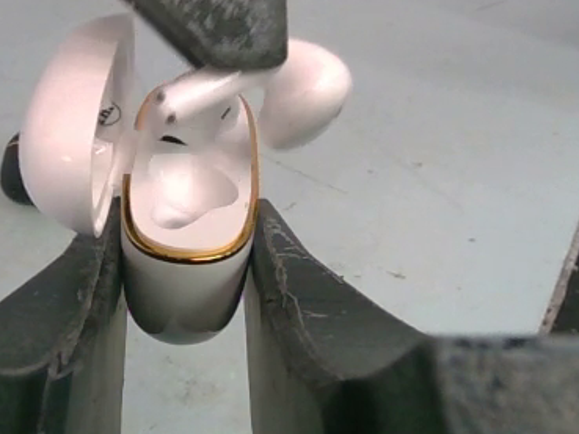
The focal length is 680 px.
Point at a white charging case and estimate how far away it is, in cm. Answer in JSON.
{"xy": [184, 180], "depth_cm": 11.2}
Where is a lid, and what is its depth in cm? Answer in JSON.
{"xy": [77, 126], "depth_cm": 10.0}
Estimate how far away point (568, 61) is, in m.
0.341
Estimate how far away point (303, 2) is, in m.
0.408
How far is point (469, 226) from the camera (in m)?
0.293
